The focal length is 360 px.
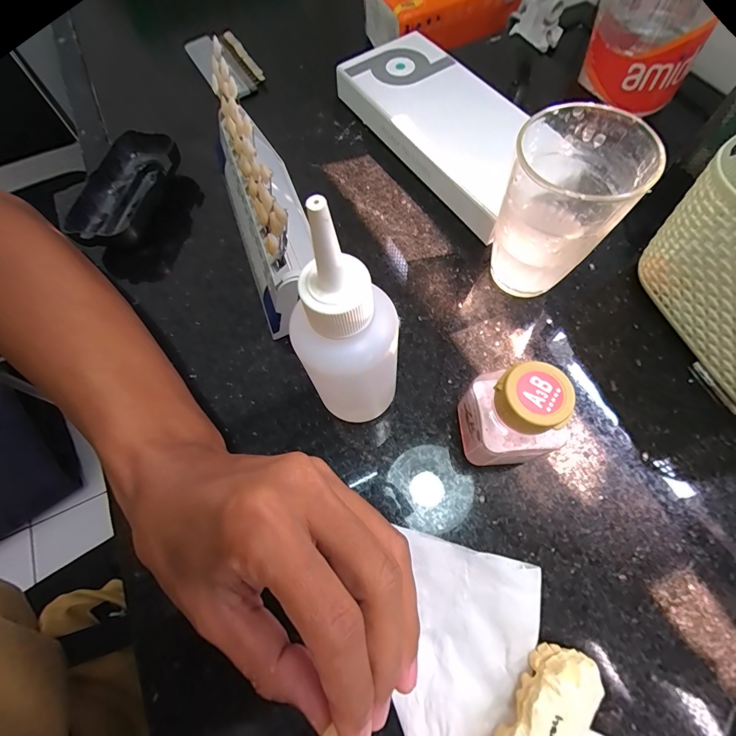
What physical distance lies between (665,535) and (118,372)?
0.30 meters

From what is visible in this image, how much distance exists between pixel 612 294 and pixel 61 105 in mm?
1159

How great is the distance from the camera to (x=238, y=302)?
0.26 metres

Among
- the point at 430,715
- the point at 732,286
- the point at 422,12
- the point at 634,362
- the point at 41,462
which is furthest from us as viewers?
the point at 41,462

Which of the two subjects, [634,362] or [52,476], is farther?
[52,476]

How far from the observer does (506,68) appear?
1.338ft

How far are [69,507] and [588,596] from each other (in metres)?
1.22

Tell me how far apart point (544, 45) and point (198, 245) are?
404 millimetres

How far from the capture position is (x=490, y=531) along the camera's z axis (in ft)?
0.65

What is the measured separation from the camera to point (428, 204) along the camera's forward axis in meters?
0.29

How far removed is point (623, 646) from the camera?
0.18 m

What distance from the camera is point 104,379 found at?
0.19 metres

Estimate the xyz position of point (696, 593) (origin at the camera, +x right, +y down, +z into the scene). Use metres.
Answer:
(0.166, 0.114, 0.183)

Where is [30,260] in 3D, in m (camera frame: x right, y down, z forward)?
(-0.195, -0.062, 0.210)

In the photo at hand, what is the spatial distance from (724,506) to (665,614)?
0.07 meters

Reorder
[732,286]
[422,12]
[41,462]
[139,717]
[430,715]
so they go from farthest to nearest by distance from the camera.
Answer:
[41,462] → [422,12] → [139,717] → [732,286] → [430,715]

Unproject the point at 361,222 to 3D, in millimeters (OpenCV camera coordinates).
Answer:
(-5, -114, 285)

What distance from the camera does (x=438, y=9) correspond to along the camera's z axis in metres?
0.42

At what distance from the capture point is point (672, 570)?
188 millimetres

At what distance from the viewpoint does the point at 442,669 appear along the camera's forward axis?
17.3 cm

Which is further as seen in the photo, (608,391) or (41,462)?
(41,462)

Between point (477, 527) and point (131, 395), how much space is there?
196mm

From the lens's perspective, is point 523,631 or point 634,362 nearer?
point 523,631
